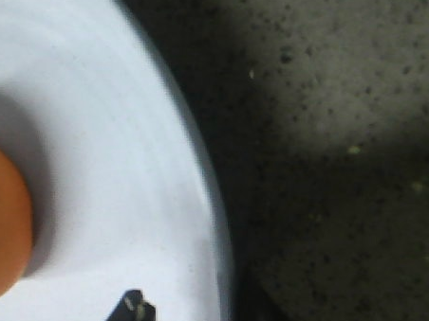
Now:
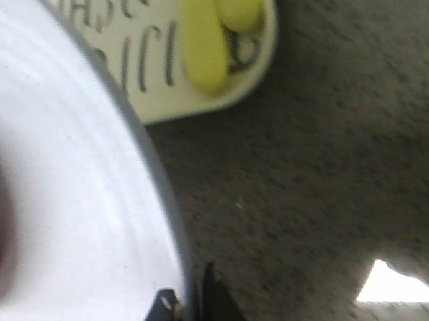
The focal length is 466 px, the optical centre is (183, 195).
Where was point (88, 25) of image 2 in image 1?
out of view
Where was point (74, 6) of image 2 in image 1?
out of view
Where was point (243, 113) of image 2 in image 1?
out of view
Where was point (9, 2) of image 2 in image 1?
out of view
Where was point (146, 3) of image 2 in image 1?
out of view
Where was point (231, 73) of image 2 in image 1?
out of view
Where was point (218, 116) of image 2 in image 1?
out of view
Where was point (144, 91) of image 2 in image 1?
out of view
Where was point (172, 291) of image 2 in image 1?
on the gripper
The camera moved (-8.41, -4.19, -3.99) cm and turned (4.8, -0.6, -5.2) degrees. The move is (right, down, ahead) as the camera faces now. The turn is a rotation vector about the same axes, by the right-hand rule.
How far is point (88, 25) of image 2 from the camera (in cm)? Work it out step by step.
In image 1: out of view, so can't triangulate
Depth by eye ≈ 25.8 cm
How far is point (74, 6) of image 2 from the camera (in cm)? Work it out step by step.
In image 1: out of view, so can't triangulate
Depth by eye ≈ 26.3 cm
